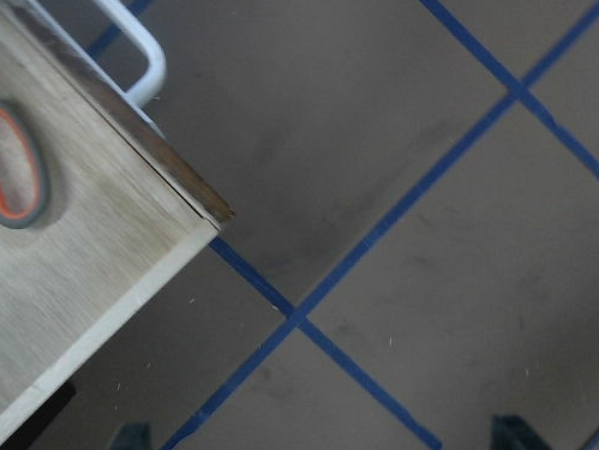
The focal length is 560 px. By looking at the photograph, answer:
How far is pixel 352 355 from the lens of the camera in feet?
1.402

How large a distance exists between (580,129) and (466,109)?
8.9 cm

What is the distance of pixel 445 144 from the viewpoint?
0.423 meters

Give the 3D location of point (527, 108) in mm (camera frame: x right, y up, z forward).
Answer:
(171, 87, 426)

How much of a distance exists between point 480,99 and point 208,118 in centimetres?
20.3

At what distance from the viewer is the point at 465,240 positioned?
0.429 meters

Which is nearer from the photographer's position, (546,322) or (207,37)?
(207,37)

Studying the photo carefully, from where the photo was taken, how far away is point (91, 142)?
302 millimetres

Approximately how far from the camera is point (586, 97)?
0.429m

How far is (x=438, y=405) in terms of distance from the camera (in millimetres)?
434

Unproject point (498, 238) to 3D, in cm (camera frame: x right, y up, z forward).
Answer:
(15.1, -1.0, 43.0)

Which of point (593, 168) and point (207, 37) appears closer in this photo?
point (207, 37)

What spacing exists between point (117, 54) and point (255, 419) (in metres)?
0.291

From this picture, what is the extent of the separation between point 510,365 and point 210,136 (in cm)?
28.9

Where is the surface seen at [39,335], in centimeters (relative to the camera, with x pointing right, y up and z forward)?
(-13.9, -5.9, 29.1)

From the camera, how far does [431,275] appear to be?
1.405 ft

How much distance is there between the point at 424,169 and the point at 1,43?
0.291 metres

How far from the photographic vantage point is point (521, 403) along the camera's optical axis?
43.9 cm

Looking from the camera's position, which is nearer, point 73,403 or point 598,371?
point 73,403

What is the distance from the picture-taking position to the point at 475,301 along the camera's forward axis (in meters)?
0.432

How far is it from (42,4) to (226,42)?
0.135 meters
